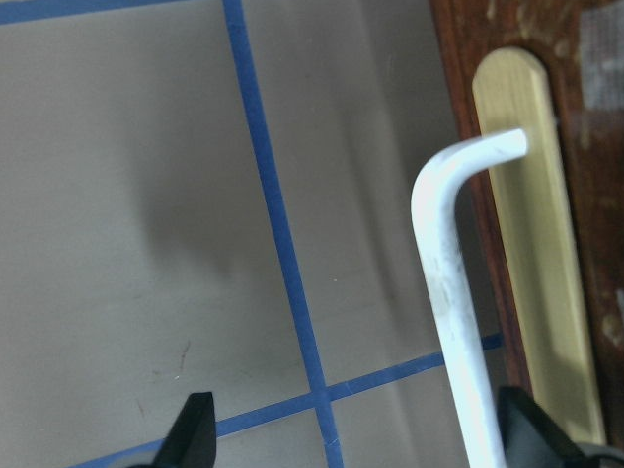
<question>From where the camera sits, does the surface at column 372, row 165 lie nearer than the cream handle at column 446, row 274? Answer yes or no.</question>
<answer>no</answer>
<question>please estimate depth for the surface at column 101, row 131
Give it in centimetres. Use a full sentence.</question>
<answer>From where the picture was taken, the surface at column 101, row 131 is about 23.5cm away.</answer>
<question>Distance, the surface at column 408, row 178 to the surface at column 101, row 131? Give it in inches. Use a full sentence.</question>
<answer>The segment joining the surface at column 408, row 178 and the surface at column 101, row 131 has a length of 6.8in.</answer>
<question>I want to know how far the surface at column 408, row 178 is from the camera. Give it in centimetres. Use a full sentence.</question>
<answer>Along the camera's viewing axis, the surface at column 408, row 178 is 27.7cm out.</answer>
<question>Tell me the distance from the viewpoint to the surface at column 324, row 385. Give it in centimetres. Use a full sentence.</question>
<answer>The estimated depth of the surface at column 324, row 385 from the camera is 28.1cm.</answer>
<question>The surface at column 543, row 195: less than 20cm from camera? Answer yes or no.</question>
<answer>yes</answer>
